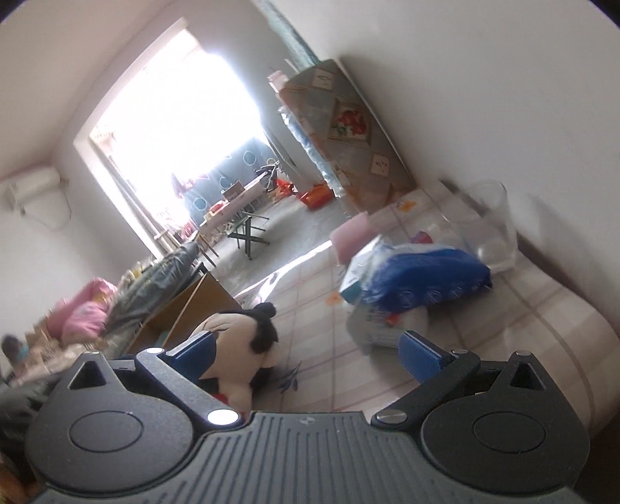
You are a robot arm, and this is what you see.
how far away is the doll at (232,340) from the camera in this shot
0.32 m

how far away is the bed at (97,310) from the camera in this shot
1.13 m

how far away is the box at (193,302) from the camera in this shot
0.51 m

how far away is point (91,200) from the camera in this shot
2.75 m

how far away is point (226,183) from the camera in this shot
3.93 m

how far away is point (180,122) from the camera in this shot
3.31 m

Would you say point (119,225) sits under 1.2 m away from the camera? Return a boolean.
false

